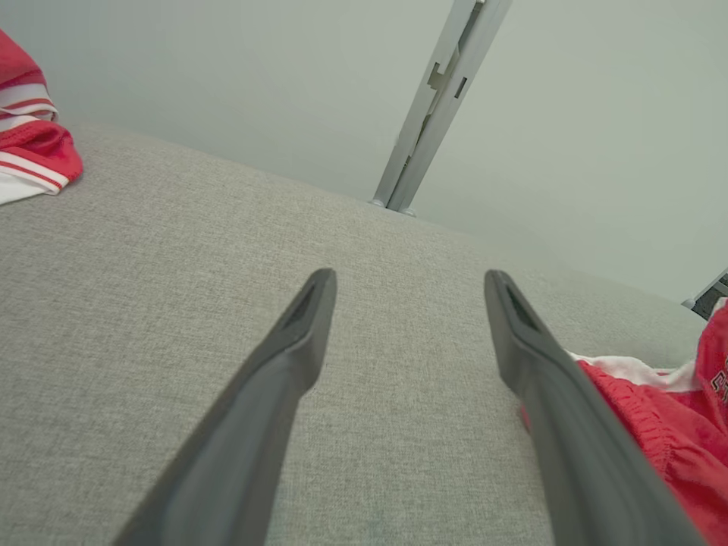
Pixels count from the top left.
### From the camera, how far is the spot at pixel x=322, y=251 (mm)? A rough figure will do. Just the number.
296

### Could you estimate how far the spot at pixel x=712, y=251 is from the camera (mm)? A rough figure will do. Just the number.
868

### the spot at pixel x=693, y=77 further from lens than the spot at pixel x=199, y=347
Answer yes or no.
yes

### Quick one: the spot at pixel x=213, y=252 nearer the lens than the spot at pixel x=404, y=249? Answer yes or no.
yes

### Quick one: depth of the spot at pixel x=48, y=64 (mm)? A rough figure will do. Just the number.
544

